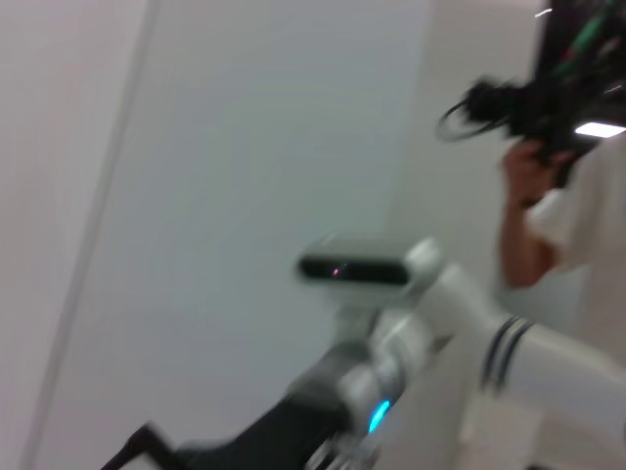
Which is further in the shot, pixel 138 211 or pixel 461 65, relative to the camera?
pixel 461 65

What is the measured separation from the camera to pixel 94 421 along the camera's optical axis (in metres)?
0.789

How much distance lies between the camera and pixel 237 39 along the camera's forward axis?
0.852 meters

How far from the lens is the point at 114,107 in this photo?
809mm

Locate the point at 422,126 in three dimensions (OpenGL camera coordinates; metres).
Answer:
(0.354, 0.340, -1.830)

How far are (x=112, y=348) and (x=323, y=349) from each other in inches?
11.13

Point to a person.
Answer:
[548,196]

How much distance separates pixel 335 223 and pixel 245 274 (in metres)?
0.146

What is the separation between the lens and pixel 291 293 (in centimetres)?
82.6

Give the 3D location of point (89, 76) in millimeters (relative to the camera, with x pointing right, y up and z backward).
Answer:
(-263, 196, -730)

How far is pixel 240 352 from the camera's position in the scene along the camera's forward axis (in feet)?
2.668

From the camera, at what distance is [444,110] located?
183.2 centimetres

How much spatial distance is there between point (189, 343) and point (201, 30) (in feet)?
1.440

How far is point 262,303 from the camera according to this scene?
822 millimetres

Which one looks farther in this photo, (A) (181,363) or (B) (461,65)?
(B) (461,65)

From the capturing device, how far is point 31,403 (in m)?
0.758

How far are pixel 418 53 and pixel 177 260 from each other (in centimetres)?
45.2
